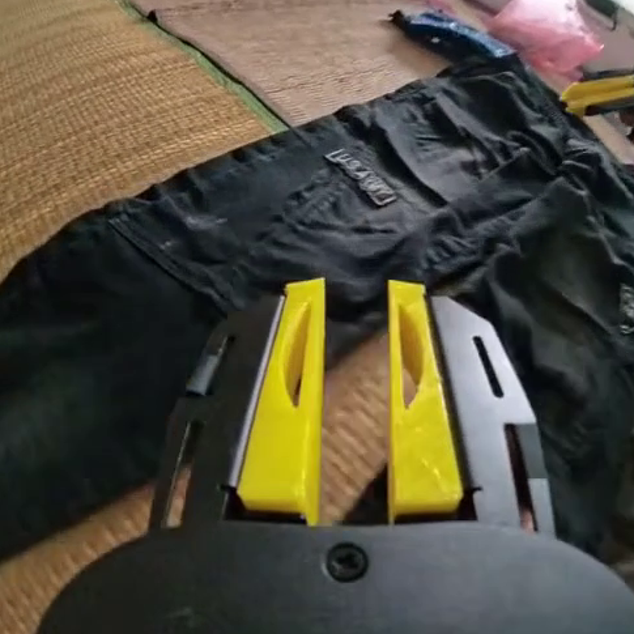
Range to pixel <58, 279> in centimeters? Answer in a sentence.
Pixel <58, 279> sits about 31.4 cm away.
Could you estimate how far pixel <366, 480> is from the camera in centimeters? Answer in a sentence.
It's about 29.9 cm away.
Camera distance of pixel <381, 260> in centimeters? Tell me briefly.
Roughly 40.8 cm from the viewpoint.
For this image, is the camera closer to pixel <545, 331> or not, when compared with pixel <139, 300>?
no
